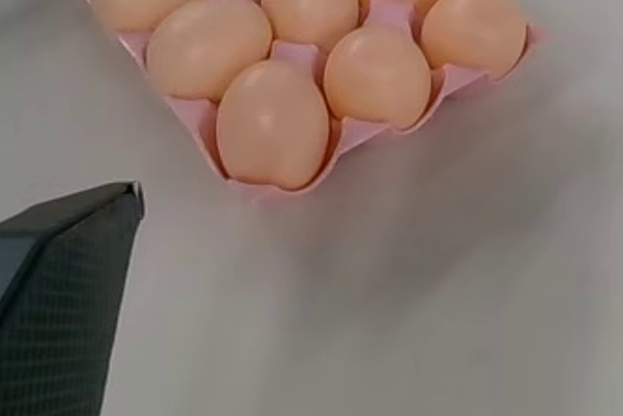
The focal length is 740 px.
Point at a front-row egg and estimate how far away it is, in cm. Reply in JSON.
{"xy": [377, 79], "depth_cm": 26.4}
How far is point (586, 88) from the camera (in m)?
0.311
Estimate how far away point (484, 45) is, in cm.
28.0
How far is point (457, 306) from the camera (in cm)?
24.0
